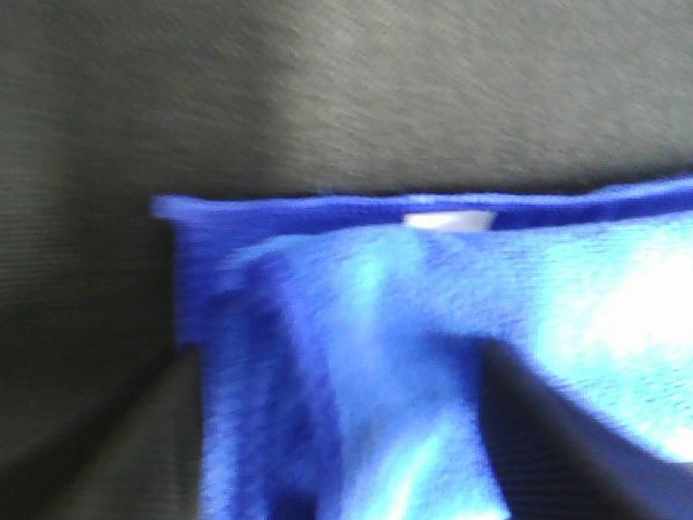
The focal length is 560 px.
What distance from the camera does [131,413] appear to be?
8.8 centimetres

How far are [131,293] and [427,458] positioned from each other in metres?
0.071

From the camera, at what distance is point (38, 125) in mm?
112

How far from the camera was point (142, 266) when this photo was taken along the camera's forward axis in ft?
0.407

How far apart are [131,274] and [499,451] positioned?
0.276 ft

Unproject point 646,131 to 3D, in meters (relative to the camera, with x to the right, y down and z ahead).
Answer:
(0.093, -0.040, 0.178)

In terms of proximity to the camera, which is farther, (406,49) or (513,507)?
(406,49)

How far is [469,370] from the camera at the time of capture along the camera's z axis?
118 mm

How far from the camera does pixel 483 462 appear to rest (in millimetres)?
123

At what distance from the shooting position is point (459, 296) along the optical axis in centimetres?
12.0

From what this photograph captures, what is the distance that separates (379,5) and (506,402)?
95mm

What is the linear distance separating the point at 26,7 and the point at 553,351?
0.417 feet

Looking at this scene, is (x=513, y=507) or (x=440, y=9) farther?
(x=440, y=9)

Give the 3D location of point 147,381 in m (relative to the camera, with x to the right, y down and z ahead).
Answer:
(-0.034, 0.021, 0.098)

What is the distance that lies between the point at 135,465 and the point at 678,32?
19.1 centimetres

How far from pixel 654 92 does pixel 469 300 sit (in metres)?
0.107

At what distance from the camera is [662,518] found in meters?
0.063

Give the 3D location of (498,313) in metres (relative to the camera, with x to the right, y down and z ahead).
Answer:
(0.032, 0.011, 0.122)

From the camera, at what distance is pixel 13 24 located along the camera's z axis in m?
0.106

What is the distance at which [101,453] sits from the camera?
7.7cm
